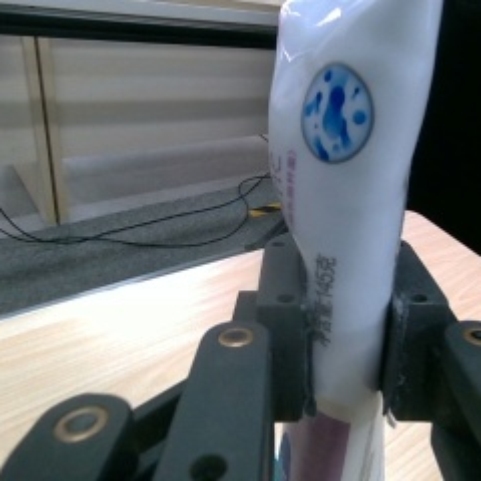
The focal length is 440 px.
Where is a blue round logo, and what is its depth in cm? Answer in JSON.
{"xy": [339, 111], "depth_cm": 6.6}
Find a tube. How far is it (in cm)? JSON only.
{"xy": [343, 201], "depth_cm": 7.2}
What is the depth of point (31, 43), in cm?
111.0
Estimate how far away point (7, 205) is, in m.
1.476
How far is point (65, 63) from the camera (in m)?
1.191
